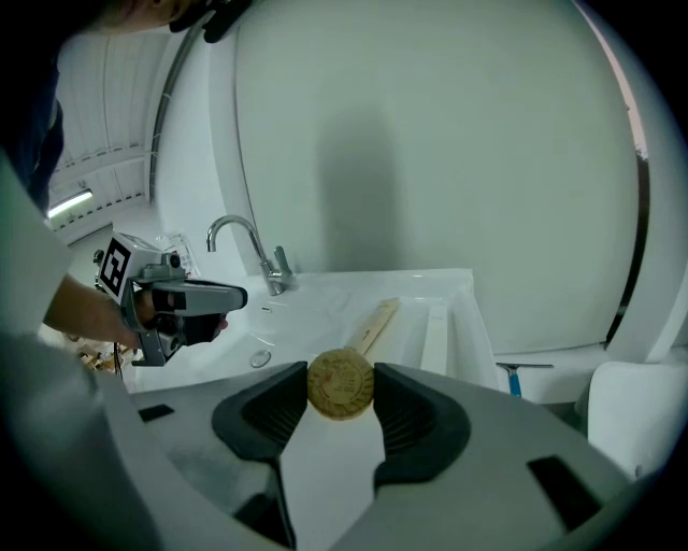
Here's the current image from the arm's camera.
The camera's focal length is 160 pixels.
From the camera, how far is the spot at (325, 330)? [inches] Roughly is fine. ~14 inches
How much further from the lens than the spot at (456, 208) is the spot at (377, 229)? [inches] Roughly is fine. ~5 inches
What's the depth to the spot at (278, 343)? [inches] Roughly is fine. ~18 inches
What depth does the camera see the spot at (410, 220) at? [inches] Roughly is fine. ~16 inches
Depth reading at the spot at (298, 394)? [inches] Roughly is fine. ~3 inches
